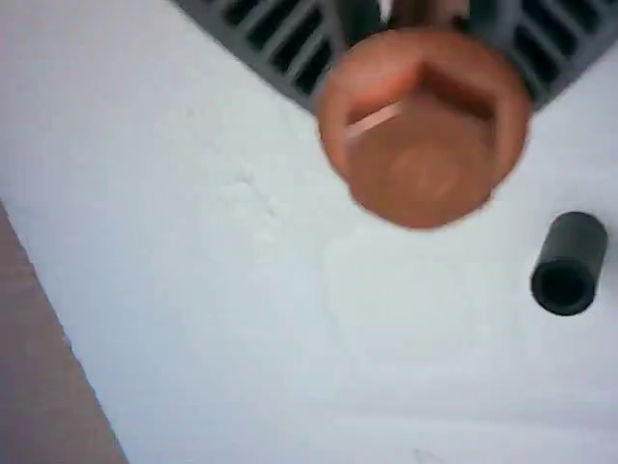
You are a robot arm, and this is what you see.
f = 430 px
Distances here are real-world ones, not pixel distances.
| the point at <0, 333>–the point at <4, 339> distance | 3 millimeters |
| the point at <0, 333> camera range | 206 millimeters |
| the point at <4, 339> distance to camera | 206 millimeters |
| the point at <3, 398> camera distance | 197 millimeters |
